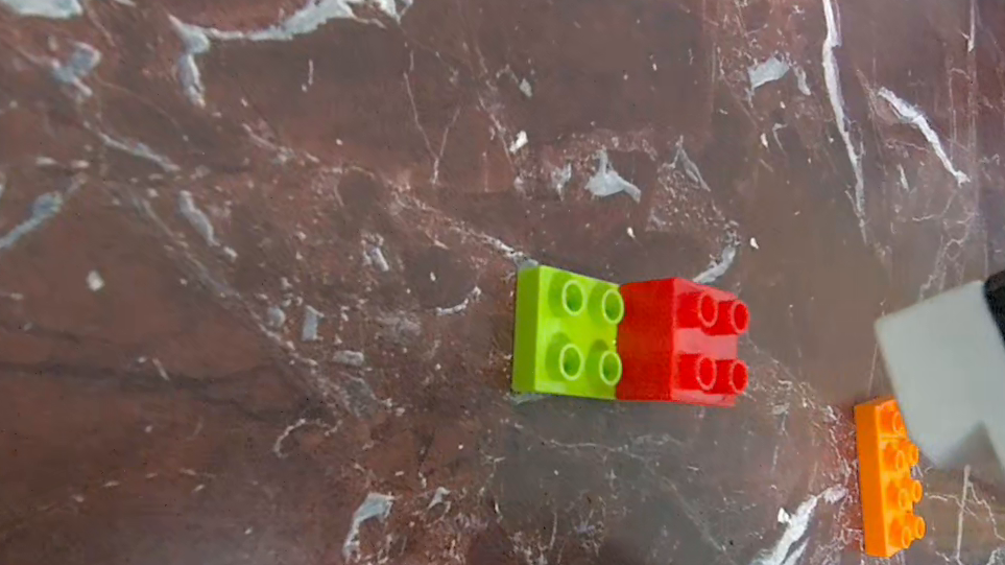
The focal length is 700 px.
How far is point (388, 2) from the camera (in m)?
0.171
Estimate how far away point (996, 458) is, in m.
0.129
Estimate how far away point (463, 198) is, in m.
0.184
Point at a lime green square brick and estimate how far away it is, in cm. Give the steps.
Position in the image: (571, 308)
Endpoints: (565, 394), (572, 274)
Size in the image = √((572 - 565)² + (394 - 274)²) = 120 px
Physical size ≈ 3.0 cm
Depth = focal length · physical size / size in the image = 700 · 3.0 / 120 = 17.5 cm
